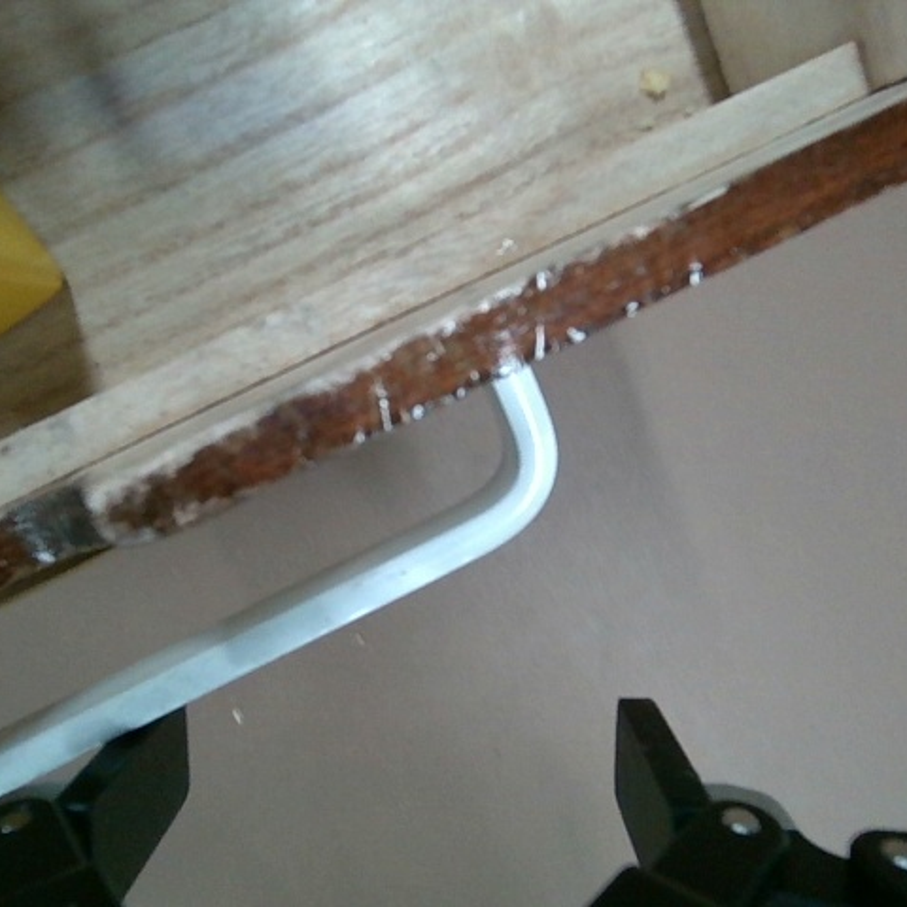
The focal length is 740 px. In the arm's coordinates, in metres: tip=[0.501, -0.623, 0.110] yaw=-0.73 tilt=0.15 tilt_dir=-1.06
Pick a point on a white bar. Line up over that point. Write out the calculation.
White bar: at (312, 609)
Where the gripper would land: (375, 584)
Gap right in the image ≈ -0.017 m
Gap up in the image ≈ 0.040 m, ignoring height (the point only appears below the landing spot because of the viewpoint)
Image right, in the arm's axes = (cos(yaw), sin(yaw)) = (cos(-0.73), sin(-0.73)) = (0.745, -0.667)
Image up, in the arm's axes = (-sin(yaw), cos(yaw)) = (0.667, 0.745)
Move = gap right × image right + gap up × image up = -0.017 × (0.745, -0.667) + 0.040 × (0.667, 0.745) = (0.014, 0.041) m
Goal = tip + move = (0.501, -0.623) + (0.014, 0.041) = (0.515, -0.582) m
Distance to move = √(0.014² + 0.041²) = 0.043 m
Lined up already (within 0.02 m)? 0.043 ≥ 0.02, so no
